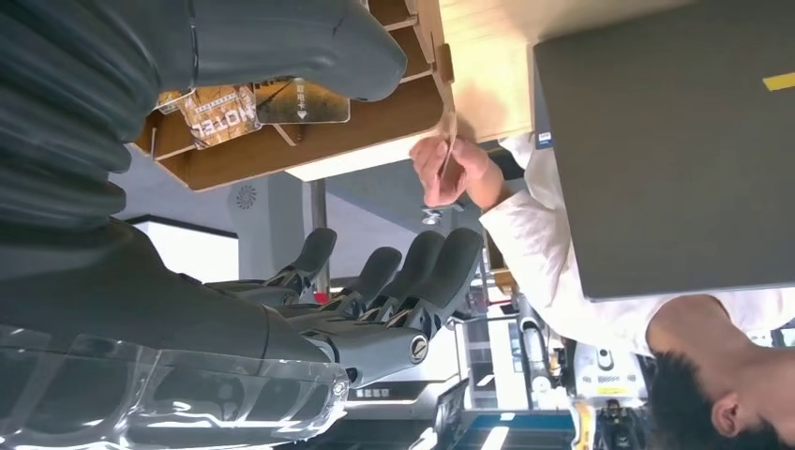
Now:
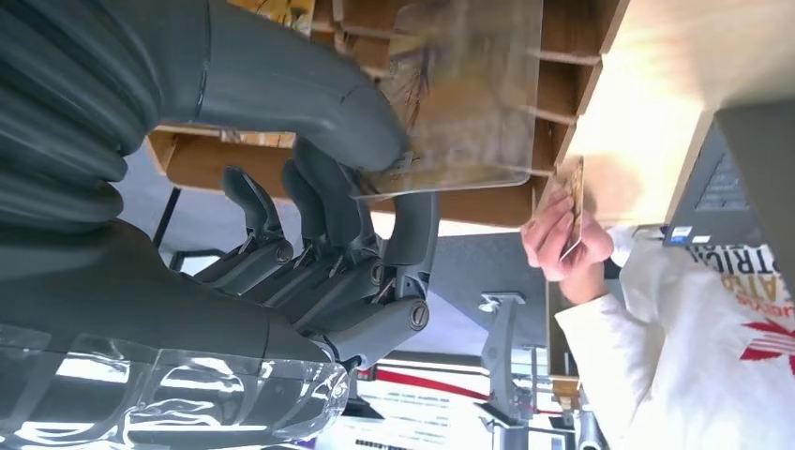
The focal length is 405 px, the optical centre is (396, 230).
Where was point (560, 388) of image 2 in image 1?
[502, 279]
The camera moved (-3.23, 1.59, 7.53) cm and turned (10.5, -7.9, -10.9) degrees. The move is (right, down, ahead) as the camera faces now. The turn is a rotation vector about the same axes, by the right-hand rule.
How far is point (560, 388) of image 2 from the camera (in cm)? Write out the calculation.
Match in image 1: (502, 279)
Lens distortion: small
Without the rotation = (502, 279) rotated by (-10.5, 7.9, 10.9) degrees = (551, 388)
Parallax in x = 551 - 560 = -9 px, too small to triangulate
Depth by eye ≈ 232.5 cm
